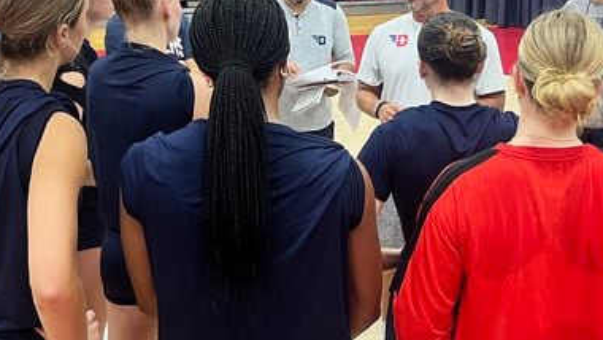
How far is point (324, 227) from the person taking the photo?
1.72 m

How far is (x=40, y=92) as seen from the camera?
6.03 ft

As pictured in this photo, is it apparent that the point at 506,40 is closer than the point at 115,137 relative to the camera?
No

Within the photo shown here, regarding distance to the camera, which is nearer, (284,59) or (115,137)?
(284,59)

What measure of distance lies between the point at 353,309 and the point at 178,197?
1.46 feet

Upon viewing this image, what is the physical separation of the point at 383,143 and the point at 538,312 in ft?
2.42

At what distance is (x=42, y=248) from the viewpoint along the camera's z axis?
1.71 m

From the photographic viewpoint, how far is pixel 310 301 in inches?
68.9

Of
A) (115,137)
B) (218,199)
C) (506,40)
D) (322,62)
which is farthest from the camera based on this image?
(506,40)

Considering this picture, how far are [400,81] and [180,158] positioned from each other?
2.06 metres

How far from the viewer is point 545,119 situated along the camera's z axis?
1673 millimetres

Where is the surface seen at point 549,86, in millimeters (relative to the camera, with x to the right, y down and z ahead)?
(453, -152, 1652)

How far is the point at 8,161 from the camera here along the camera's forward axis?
1.78 m

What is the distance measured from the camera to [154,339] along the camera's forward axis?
268 cm

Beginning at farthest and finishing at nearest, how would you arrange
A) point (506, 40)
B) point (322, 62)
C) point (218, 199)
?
point (506, 40), point (322, 62), point (218, 199)

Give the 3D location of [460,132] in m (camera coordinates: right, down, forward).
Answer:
(0.40, -0.09, 2.28)

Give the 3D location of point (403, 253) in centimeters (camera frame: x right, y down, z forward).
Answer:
(25, 20, 226)

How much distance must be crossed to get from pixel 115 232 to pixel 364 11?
14775 mm

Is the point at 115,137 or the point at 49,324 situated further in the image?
the point at 115,137

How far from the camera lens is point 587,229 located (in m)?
1.65

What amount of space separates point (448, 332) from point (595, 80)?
0.56 meters

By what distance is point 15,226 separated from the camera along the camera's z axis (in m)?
1.80

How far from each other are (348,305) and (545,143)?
1.70ft
